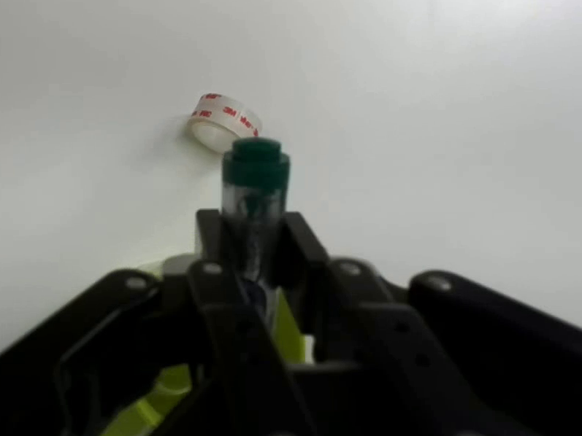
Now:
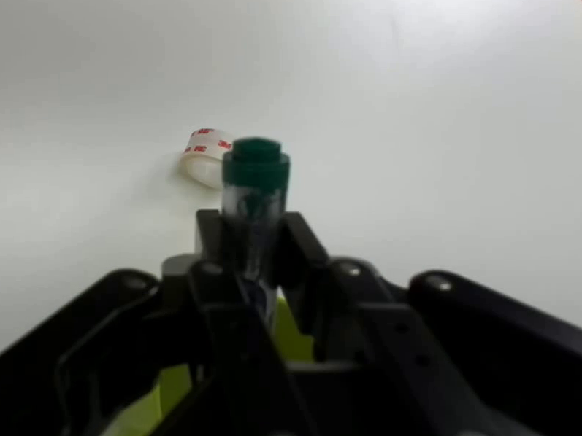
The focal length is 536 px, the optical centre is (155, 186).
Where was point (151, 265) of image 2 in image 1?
[149, 224]
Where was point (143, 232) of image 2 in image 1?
[144, 191]
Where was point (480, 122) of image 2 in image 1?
[511, 104]
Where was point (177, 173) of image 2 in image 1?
[183, 135]
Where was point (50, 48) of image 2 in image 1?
[68, 3]
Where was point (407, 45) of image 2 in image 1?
[443, 18]
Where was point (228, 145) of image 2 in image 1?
[234, 113]
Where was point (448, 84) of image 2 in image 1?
[481, 62]
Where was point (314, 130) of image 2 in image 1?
[329, 102]
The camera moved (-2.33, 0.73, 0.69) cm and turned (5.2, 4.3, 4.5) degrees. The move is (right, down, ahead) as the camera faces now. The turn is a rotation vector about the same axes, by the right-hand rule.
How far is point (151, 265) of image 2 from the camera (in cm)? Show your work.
Match in image 1: (149, 224)
Lens distortion: small
With the camera's turn undone = (149, 224) rotated by (-5.2, -4.3, -4.5) degrees = (113, 275)
Parallax in x = 113 - 151 = -38 px
Pixels from centre = 113 - 155 = -42 px
Depth = (focal length · move right - pixels from centre · move ahead) / parallax = (536 · (-2.33) - (-42) · 0.69) / (-38) = (-1248.88 - (-28.98)) / (-38) = -1219.9 / (-38) = 32.1 cm
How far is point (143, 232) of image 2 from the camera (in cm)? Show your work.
Match in image 1: (144, 191)
Lens distortion: small
With the camera's turn undone = (144, 191) rotated by (-5.2, -4.3, -4.5) degrees = (106, 242)
Parallax in x = 106 - 143 = -37 px
Pixels from centre = 106 - 155 = -49 px
Depth = (focal length · move right - pixels from centre · move ahead) / parallax = (536 · (-2.33) - (-49) · 0.69) / (-37) = (-1248.88 - (-33.81)) / (-37) = -1215.07 / (-37) = 32.8 cm
